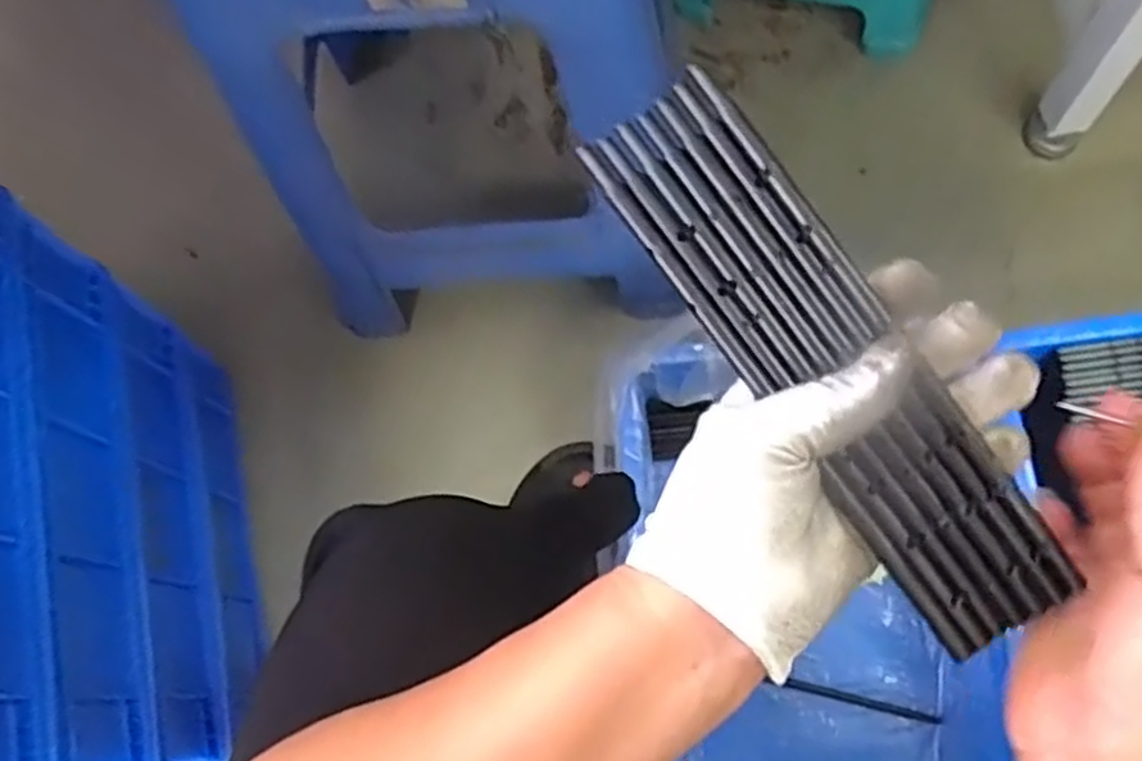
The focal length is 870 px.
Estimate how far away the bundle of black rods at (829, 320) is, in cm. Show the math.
Opposite edges: (641, 113), (1021, 628)
Real size ≈ 22.5 cm
Size in pixels = √((1021 − 641)² + (628 − 113)²) = 640 px
Depth = focal length × real size ÷ size in pixels = 870 × 22.5 ÷ 640 = 30.6 cm
